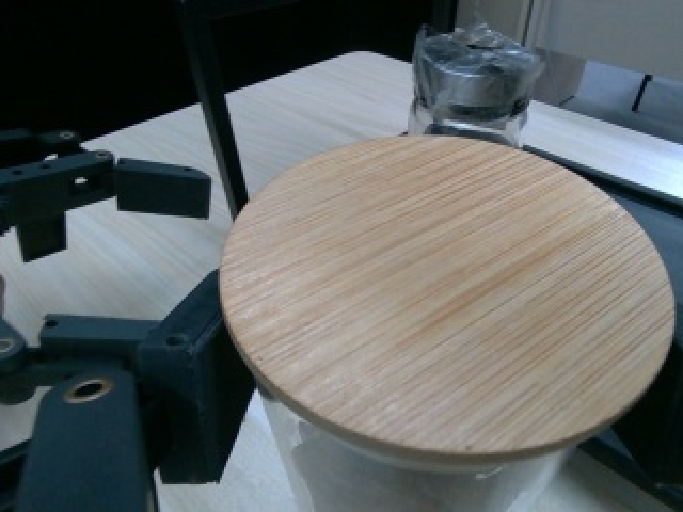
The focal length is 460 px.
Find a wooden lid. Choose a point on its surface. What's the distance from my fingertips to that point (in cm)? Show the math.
Where the fingertips would meet: pixel (411, 292), depth ~ 11.2 cm
Wooden lid: pixel (449, 299), depth ~ 5.6 cm
Forward = object depth - fingertip depth = 5.6 - 11.2 = -5.6 cm
Right of the fingertips ~ 0.0 cm
Down from the fingertips ~ -0.3 cm
Straight-line distance = sqrt(forward**2 + right**2 + down**2) = sqrt((-5.6)**2 + 0.0**2 + (-0.3)**2) = 5.6 cm
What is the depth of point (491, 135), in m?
0.211
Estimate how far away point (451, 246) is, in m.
0.062
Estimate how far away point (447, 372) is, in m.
0.050
